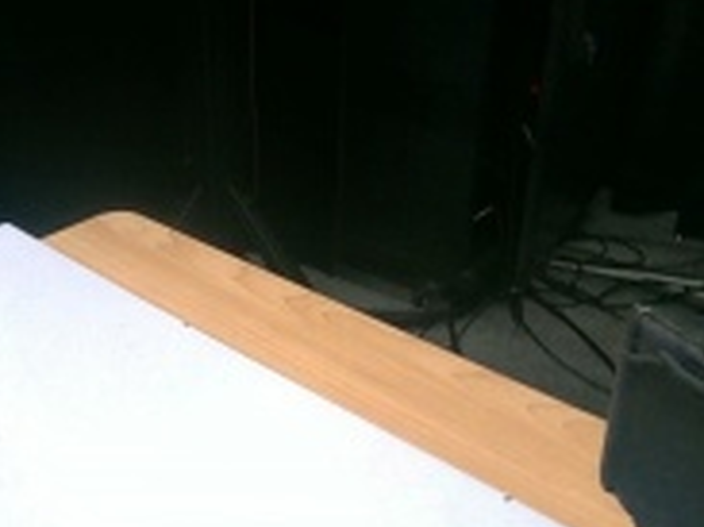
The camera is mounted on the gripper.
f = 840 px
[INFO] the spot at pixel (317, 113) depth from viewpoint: 157 cm
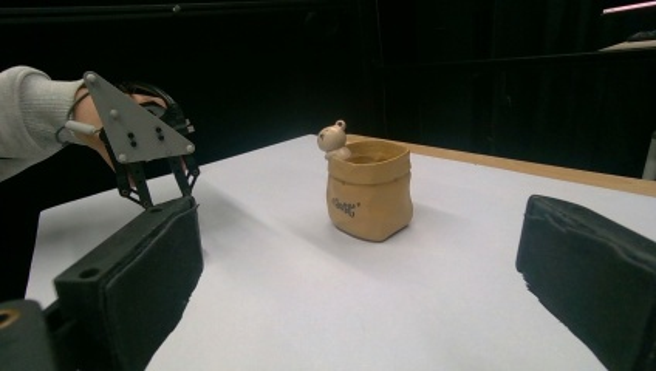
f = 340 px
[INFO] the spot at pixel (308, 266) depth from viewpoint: 29 cm
